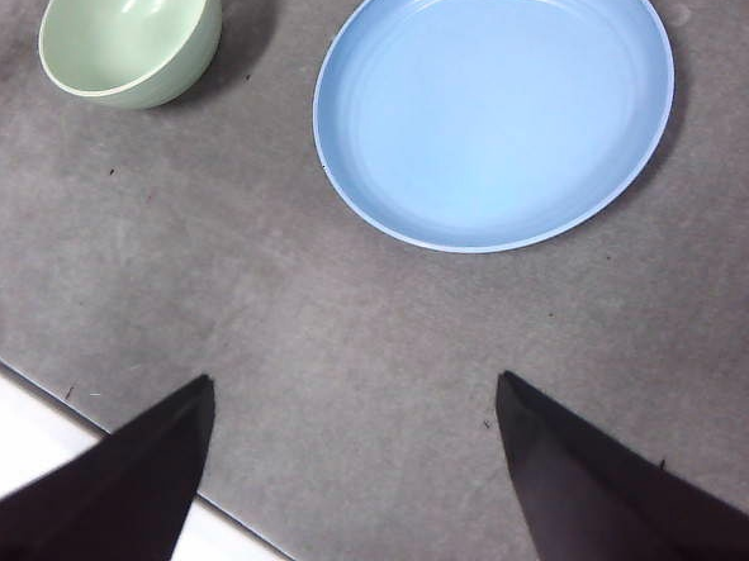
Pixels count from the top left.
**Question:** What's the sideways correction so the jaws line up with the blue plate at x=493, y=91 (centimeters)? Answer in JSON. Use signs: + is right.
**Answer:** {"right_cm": 8.6}

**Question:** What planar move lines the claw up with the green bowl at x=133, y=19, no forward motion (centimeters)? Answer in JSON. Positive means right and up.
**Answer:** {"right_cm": -17.3, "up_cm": 8.2}

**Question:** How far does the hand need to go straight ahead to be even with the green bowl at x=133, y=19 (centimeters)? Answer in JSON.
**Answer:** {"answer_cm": 38.4}

